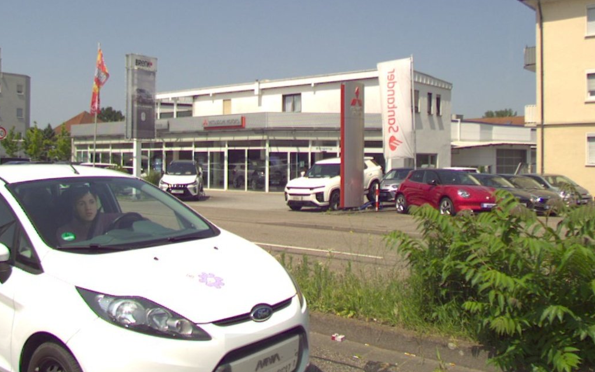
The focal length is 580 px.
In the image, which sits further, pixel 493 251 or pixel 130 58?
pixel 130 58

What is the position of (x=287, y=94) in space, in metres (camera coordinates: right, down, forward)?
(-0.71, -5.75, 37.18)

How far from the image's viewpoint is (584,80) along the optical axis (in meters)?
27.4

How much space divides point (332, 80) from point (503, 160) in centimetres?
2195

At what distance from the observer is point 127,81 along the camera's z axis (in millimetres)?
25563

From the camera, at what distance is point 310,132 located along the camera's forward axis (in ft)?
103

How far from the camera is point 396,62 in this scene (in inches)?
958

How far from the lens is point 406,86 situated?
944 inches

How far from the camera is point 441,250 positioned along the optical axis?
11.9 m

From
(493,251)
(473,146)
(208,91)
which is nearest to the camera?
(493,251)

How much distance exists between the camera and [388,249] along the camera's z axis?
11733mm

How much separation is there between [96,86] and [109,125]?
21.5m

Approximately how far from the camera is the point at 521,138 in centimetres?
5129

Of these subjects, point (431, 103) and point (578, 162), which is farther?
point (431, 103)

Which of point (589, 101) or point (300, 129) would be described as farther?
point (300, 129)

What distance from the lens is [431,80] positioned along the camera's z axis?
3673 centimetres

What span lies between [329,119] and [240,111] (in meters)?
9.40

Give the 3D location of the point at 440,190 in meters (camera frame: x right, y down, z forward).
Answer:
(4.32, 0.10, 18.42)

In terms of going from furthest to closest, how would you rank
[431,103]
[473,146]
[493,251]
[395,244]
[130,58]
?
[473,146]
[431,103]
[130,58]
[395,244]
[493,251]

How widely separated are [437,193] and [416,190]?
122 centimetres

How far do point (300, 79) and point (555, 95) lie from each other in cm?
1438

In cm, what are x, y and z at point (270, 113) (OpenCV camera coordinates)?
(-186, -463, 3815)

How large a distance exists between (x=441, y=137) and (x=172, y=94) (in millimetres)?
19746
